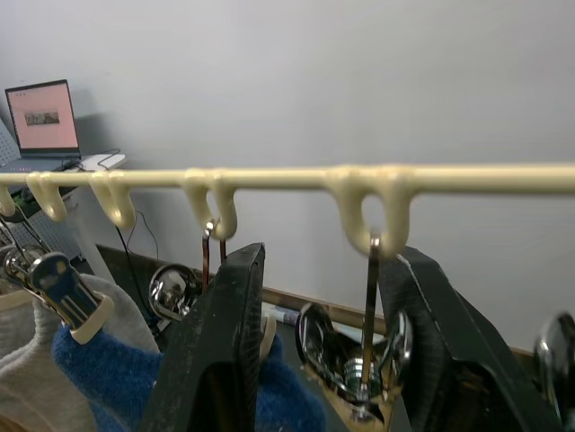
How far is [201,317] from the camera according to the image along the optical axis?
6.8 centimetres

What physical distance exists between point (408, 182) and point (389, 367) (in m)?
0.041

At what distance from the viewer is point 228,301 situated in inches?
2.80

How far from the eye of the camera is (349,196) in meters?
0.084

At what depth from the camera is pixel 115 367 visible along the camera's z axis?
0.118 m

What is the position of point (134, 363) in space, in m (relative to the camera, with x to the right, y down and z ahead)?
(-0.053, 0.051, 0.120)

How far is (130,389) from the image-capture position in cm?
11.7

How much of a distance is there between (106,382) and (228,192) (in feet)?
0.256

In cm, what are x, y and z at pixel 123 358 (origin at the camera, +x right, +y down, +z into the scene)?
(-5.6, 4.9, 12.0)

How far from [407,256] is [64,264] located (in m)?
0.107

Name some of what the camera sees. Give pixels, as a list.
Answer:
- metal clip (359, 360)

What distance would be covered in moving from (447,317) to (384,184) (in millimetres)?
29

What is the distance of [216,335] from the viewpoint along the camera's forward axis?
0.064 metres

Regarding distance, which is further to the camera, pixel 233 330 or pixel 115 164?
pixel 115 164

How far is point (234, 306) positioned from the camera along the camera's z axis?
0.070 meters

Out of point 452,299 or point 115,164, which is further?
point 115,164

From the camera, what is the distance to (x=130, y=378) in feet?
0.387
